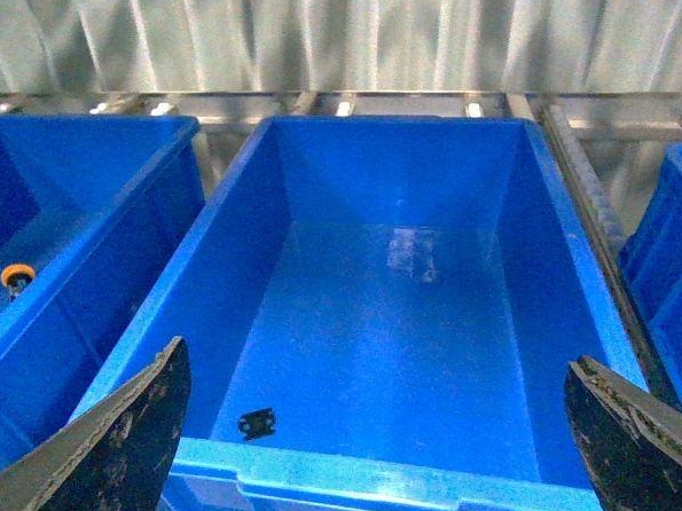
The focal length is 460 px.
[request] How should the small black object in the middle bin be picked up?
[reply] Lower the open fingers around it and close them gently, keeping clear of the bin walls.
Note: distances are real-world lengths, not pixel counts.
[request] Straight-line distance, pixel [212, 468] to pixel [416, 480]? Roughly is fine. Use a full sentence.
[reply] Going straight from pixel [212, 468] to pixel [416, 480] covers 11 cm.
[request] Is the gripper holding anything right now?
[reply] No, the fingers are wide apart with nothing held between them.
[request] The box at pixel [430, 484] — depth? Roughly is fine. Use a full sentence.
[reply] From where the picture was taken, the box at pixel [430, 484] is about 23 cm away.
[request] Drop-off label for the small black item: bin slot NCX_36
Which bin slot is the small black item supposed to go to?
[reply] It should go to bin slot NCX_36.
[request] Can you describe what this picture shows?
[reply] Two dark gripper fingers reach over a nearly empty blue bin, with other blue bins on either side and a pale curtain behind a metal frame.
